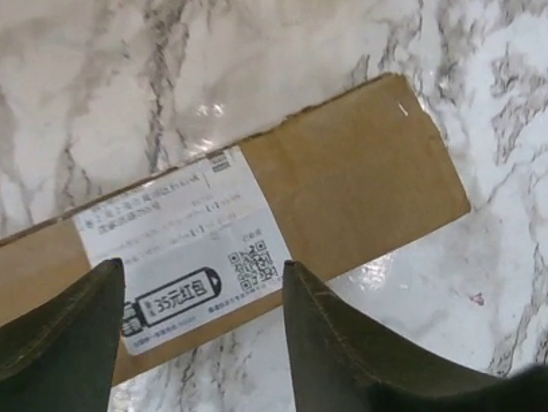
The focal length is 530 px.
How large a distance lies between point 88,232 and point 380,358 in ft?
0.523

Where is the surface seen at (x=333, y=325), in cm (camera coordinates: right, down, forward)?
(1.1, 2.2, 9.7)

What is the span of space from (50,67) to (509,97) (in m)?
0.272

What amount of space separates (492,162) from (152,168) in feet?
0.648

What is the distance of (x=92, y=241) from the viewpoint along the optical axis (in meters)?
0.210

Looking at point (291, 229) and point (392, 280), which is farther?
point (392, 280)

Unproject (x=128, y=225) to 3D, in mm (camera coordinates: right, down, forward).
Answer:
(-60, 8, 214)

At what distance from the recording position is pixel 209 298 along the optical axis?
0.706ft

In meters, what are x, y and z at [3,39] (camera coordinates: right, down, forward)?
(-0.157, -0.097, 0.291)

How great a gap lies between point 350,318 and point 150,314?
0.130 m

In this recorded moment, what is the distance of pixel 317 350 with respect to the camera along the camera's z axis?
0.092 meters

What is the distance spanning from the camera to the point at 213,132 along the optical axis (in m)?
0.300

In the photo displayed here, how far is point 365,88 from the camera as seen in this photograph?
0.237 m

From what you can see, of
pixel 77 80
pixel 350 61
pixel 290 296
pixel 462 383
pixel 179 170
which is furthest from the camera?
pixel 350 61

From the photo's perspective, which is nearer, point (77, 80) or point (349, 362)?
point (349, 362)

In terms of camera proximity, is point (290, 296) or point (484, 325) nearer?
point (290, 296)

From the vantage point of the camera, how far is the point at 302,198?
0.226 m

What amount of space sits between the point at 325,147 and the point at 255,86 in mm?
95

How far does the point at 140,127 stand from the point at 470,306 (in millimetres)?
211

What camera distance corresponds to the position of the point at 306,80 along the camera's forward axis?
1.026 feet

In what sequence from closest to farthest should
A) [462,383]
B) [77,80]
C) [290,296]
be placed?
[462,383] → [290,296] → [77,80]

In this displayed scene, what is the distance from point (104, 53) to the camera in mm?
298

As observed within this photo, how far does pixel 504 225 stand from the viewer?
316 mm
